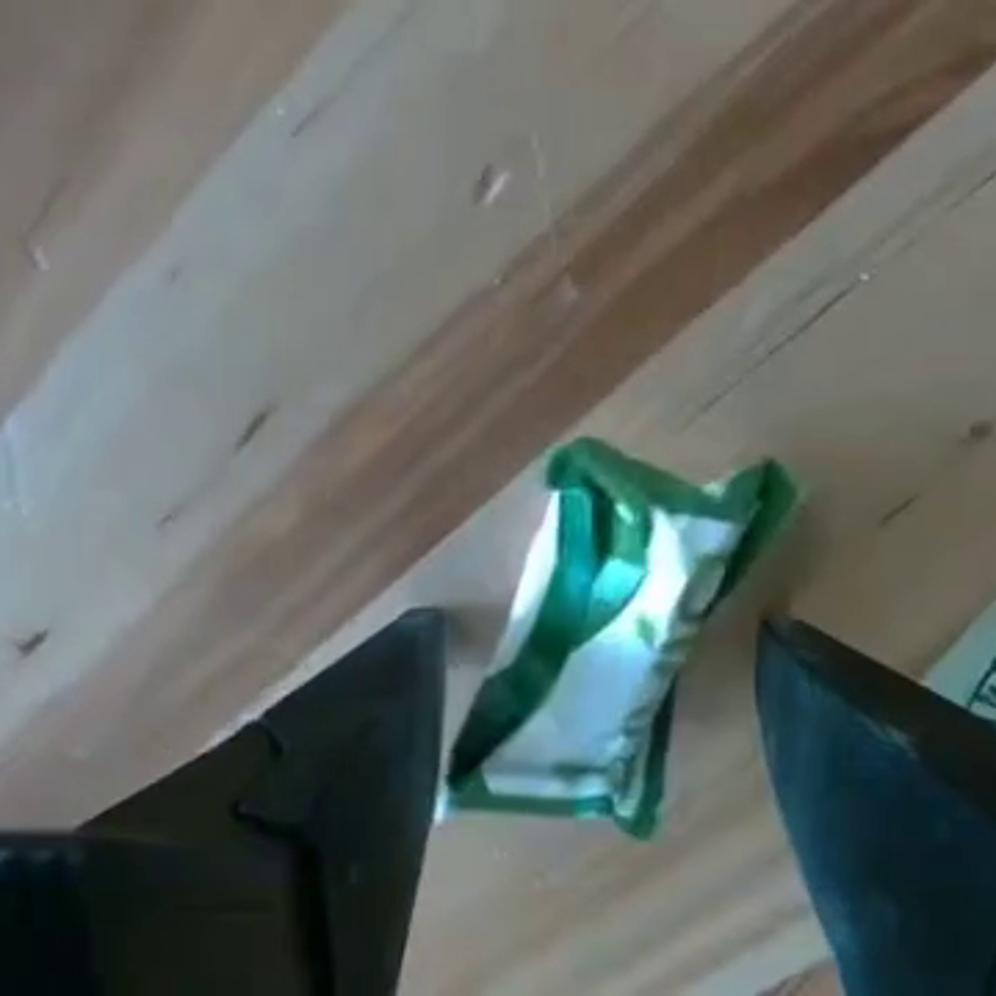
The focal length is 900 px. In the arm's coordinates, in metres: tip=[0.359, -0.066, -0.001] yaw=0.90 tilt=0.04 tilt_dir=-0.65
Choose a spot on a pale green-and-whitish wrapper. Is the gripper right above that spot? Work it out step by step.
Pale green-and-whitish wrapper: at (646, 543)
Where the gripper would land: (615, 663)
Error right in the picture: about 0.001 m
Error up in the picture: about 0.021 m
Picture right, in the arm's axes = (cos(yaw), sin(yaw)) = (cos(0.90), sin(0.90)) = (0.622, 0.783)
Picture up, in the arm's axes = (-sin(yaw), cos(yaw)) = (-0.783, 0.622)
Move = error right * picture right + error up * picture up = 0.001 * (0.622, 0.783) + 0.021 * (-0.783, 0.622) = (-0.016, 0.014) m
New position = tip + move = (0.359, -0.066) + (-0.016, 0.014) = (0.343, -0.052) m
Length of the move = sqrt((-0.016)^2 + 0.014^2) = 0.021 m
Lined up (within 0.02 m)? 0.021 >= 0.02, so no
